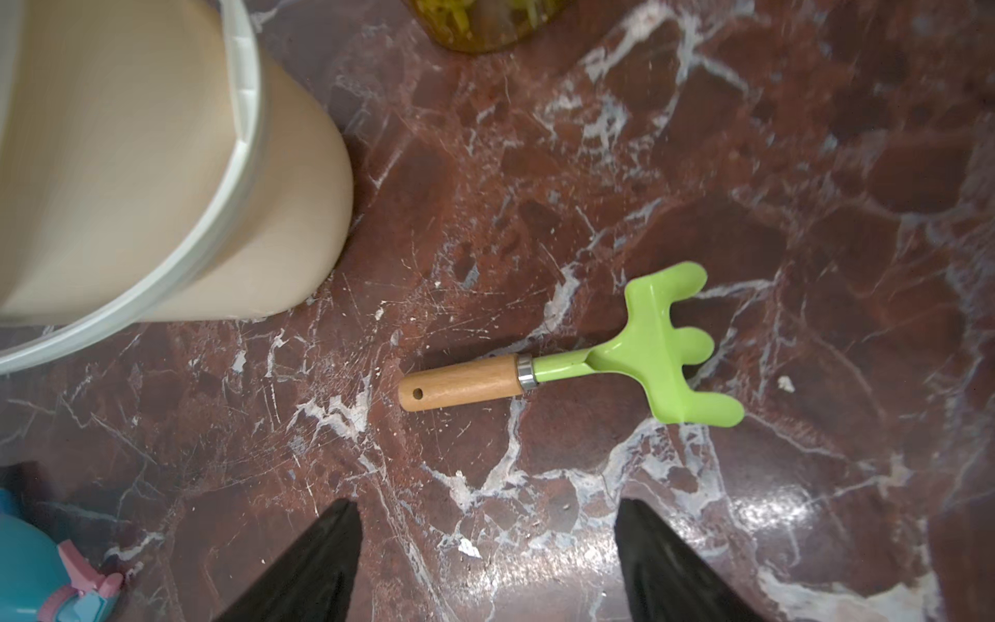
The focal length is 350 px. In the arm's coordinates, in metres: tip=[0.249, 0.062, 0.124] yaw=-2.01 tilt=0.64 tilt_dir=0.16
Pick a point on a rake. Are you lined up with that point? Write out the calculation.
Rake: pixel (566, 371)
Spot straight below the gripper: (567, 416)
Error right in the image ≈ 0.002 m
Error up in the image ≈ 0.026 m
Image right, in the arm's axes = (cos(yaw), sin(yaw)) = (cos(-2.01), sin(-2.01)) = (-0.425, -0.905)
Image up, in the arm's axes = (-sin(yaw), cos(yaw)) = (0.905, -0.425)
Move = error right × image right + error up × image up = 0.002 × (-0.425, -0.905) + 0.026 × (0.905, -0.425) = (0.023, -0.013) m
New position = tip + move = (0.249, 0.062) + (0.023, -0.013) = (0.272, 0.049) m
Length of the move = √(0.023² + (-0.013)²) = 0.026 m
Lined up (within 0.02 m)? 0.026 ≥ 0.02, so no
